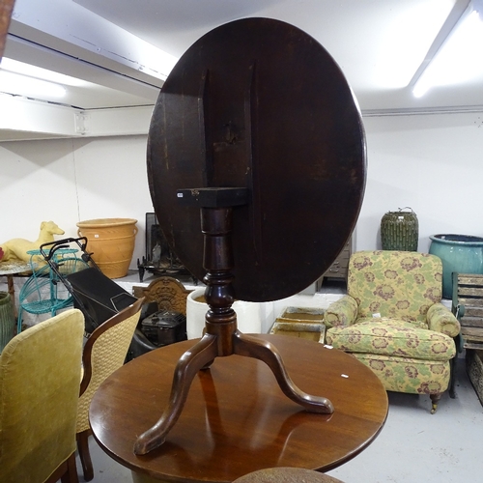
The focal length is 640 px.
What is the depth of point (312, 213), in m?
1.71
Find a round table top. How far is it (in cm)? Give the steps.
Position in the image: (262, 151)
Edge pixels: (239, 19), (283, 298)
Span in pixels = √((283 − 239)² + (298 − 19)²) = 282 px
Physical span ≈ 76.8 cm
Distance = focal length × physical span ÷ span in pixels = 640 × 76.8 ÷ 282 = 174.3 cm
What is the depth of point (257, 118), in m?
1.73
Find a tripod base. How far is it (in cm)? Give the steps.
Position in the image: (202, 362)
Edge pixels: (138, 438), (283, 364)
Span in pixels = √((283 − 138)² + (438 − 364)²) = 163 px
Physical span ≈ 45.0 cm
Distance = focal length × physical span ÷ span in pixels = 640 × 45.0 ÷ 163 = 176.7 cm
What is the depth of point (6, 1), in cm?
124.8
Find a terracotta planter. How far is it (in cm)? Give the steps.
Position in the image: (110, 243)
Edge pixels: (99, 218), (125, 275)
Span in pixels = √((125 − 99)² + (275 − 218)²) = 63 px
Physical span ≈ 48.0 cm
Distance = focal length × physical span ÷ span in pixels = 640 × 48.0 ÷ 63 = 487.6 cm
